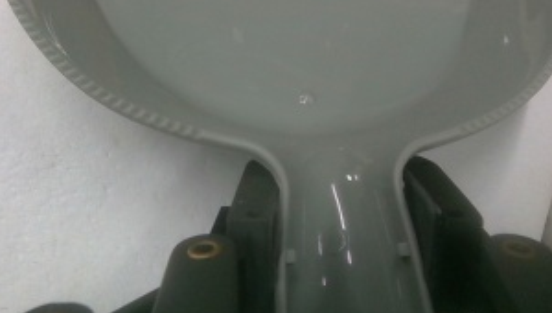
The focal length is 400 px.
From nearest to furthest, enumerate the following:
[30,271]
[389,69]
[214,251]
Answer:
[214,251]
[30,271]
[389,69]

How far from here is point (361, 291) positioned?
7.4 centimetres

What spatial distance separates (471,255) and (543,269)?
0.012 meters

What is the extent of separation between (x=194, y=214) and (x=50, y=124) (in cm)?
5.4

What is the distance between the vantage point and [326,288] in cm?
7.6

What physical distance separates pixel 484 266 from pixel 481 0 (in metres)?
0.121

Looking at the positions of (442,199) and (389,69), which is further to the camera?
(389,69)

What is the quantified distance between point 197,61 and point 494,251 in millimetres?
97

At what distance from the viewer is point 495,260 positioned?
6.3 cm

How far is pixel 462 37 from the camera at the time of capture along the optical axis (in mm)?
139

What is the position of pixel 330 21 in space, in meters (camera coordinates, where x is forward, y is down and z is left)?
(0.142, -0.048, -0.019)

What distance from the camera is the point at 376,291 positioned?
73 mm

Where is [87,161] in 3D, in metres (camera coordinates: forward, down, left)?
(0.125, 0.001, 0.057)

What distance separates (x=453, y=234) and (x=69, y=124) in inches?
4.57

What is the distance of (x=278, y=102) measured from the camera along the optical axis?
0.393 ft

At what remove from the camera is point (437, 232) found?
0.072 metres

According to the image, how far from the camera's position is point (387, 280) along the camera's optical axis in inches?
2.89

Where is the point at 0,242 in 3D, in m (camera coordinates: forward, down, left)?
(0.115, 0.024, 0.076)

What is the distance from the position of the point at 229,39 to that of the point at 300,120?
0.129 ft

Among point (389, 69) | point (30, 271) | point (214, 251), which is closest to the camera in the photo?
point (214, 251)

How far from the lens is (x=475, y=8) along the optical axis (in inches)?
5.74

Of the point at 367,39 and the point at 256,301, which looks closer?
the point at 256,301
